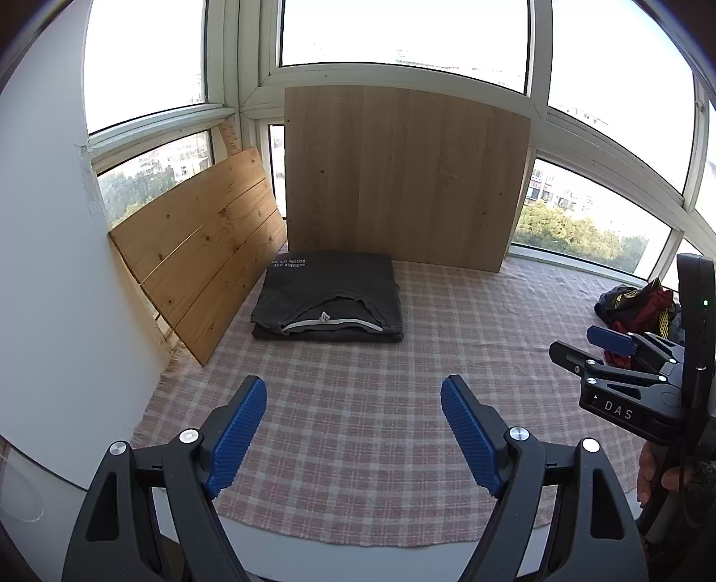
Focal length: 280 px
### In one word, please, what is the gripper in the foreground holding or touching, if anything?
Nothing

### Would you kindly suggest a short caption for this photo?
Folded garment on a plaid cloth by windows

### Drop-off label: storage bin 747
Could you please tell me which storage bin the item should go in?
Storage bin 747

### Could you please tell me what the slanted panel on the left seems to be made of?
It seems to be made of wooden planks.

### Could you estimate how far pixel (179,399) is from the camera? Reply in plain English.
In this image, the depth of pixel (179,399) is roughly 410 millimeters.

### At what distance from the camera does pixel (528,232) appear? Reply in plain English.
Pixel (528,232) lies at roughly 766 millimeters from the camera.

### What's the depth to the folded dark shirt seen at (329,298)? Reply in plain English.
In camera coordinates, the folded dark shirt seen at (329,298) has a depth of 567 millimeters.

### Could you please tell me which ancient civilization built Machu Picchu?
Machu Picchu was built by the Inca civilization.

